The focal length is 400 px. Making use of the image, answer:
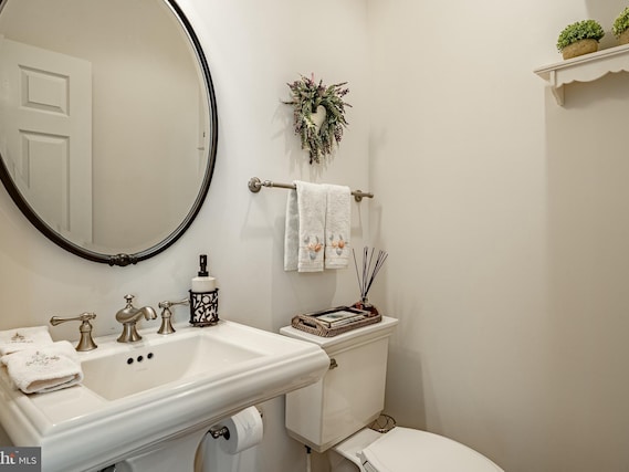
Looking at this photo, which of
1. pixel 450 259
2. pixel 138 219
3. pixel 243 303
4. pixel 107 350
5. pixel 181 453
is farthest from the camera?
pixel 450 259

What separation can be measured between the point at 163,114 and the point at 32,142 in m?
0.35

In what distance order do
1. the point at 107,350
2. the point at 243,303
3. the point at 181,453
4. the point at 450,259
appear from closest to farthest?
the point at 181,453
the point at 107,350
the point at 243,303
the point at 450,259

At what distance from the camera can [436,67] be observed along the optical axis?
1.68 metres

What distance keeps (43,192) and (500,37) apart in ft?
5.25

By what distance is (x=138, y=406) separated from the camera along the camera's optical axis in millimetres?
652

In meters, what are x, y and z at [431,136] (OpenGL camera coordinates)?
(0.50, 0.42, -1.70)

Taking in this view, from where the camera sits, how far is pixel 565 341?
1370 millimetres

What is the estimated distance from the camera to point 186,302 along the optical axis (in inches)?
46.7

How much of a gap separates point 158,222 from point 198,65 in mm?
515

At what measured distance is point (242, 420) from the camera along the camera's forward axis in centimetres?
110

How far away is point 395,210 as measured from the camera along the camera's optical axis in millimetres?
1831

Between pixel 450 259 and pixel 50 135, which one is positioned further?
pixel 450 259

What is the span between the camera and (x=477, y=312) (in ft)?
5.18

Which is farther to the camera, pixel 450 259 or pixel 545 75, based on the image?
pixel 450 259

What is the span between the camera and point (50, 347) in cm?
82

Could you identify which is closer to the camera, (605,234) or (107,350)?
(107,350)

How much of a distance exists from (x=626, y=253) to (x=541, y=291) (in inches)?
11.0

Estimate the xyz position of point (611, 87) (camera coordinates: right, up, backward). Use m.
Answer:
(0.96, 0.48, -1.27)

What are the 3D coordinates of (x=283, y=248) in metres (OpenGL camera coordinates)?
(-0.12, -0.05, -1.52)

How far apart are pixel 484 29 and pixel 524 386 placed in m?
1.36

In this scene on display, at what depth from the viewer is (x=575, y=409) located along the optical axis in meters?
1.35

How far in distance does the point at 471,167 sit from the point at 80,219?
137 centimetres
